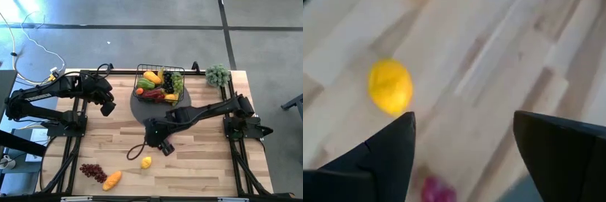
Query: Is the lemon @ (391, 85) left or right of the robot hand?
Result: Left
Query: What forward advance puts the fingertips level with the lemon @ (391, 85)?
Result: 14.3 centimetres
